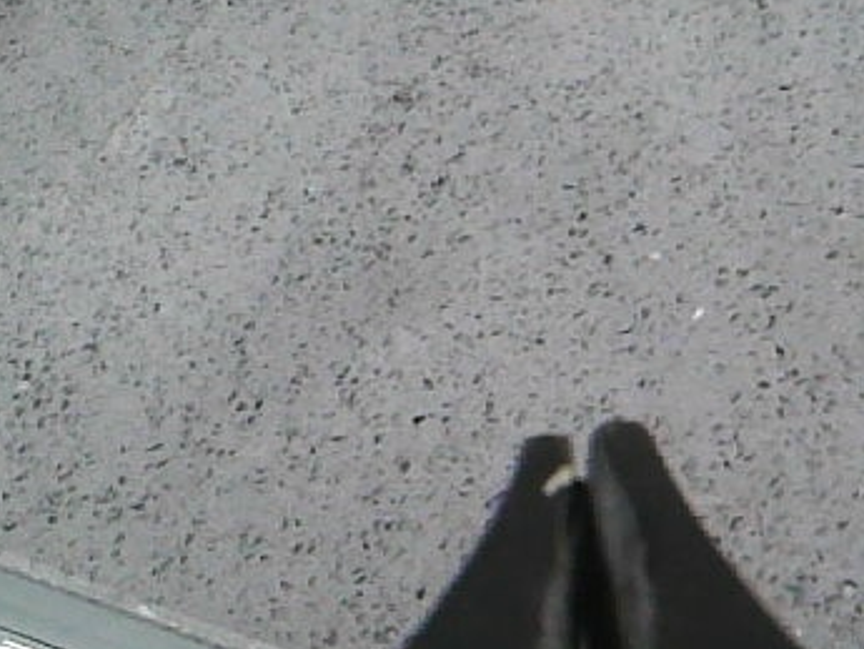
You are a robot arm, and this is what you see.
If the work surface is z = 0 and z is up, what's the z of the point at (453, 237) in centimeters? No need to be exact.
It's 0 cm up.
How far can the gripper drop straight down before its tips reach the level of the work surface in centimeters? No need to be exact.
I'd estimate 10 cm.
